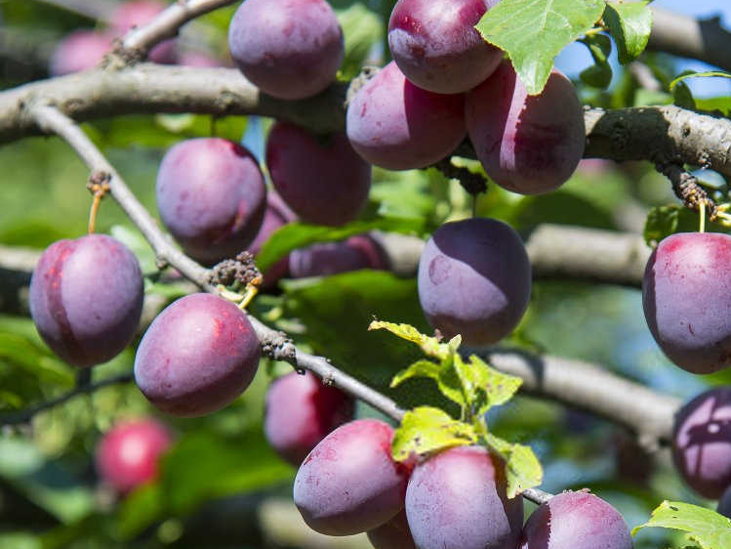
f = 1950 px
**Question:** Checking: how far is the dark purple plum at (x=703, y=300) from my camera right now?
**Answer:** I'd estimate 55.7 centimetres.

